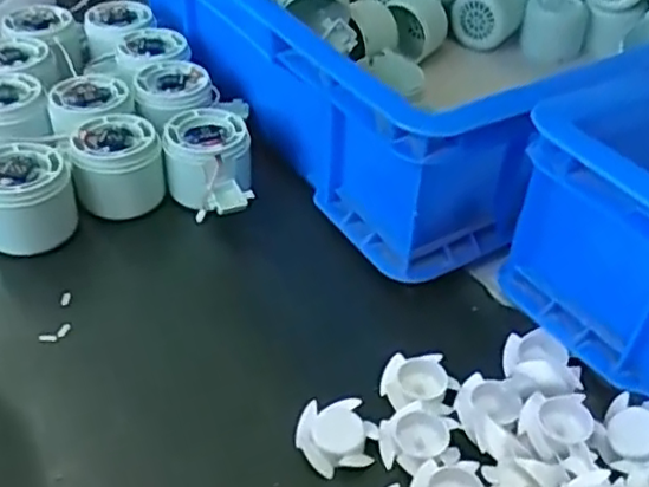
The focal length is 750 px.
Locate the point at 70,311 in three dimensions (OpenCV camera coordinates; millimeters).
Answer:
(-150, 40, 447)

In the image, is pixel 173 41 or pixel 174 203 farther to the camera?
pixel 173 41

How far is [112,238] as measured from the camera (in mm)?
495

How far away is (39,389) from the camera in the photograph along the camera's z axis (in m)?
0.411

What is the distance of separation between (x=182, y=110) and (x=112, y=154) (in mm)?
77

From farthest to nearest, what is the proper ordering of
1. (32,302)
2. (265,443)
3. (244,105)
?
(244,105) → (32,302) → (265,443)

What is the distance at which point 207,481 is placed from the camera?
1.222 ft

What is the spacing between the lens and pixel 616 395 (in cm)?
38.6

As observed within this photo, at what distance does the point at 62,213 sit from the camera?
0.473 meters

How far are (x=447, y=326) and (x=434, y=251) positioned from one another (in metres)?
0.048

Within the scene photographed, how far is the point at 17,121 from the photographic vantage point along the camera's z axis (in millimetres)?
531

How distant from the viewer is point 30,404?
402mm

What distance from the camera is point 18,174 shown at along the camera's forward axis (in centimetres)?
46.5

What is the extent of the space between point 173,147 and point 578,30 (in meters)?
0.407

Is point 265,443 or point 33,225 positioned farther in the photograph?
point 33,225

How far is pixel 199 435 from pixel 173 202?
19.1cm

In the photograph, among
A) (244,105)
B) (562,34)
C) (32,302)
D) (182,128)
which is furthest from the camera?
(562,34)

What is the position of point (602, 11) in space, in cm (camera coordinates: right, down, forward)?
(25.3, -21.2, 67.7)

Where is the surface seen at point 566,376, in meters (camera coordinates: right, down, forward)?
(0.125, 0.069, 0.384)

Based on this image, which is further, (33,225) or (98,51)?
(98,51)

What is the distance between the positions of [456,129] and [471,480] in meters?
0.178

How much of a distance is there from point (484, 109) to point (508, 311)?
129 mm

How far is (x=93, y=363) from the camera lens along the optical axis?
427mm
